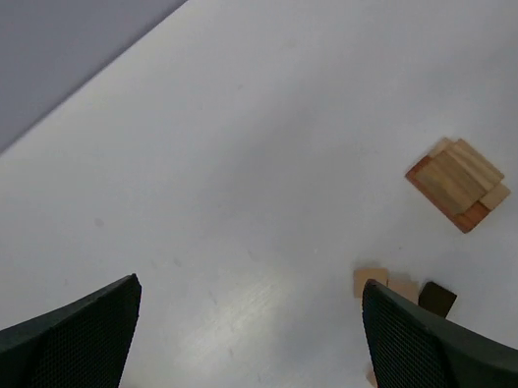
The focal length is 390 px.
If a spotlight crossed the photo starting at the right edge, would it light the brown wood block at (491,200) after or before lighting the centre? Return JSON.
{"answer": "before"}
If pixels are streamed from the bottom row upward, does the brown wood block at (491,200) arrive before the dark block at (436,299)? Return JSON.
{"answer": "no"}
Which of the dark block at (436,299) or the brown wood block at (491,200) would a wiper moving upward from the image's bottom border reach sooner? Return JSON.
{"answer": "the dark block"}
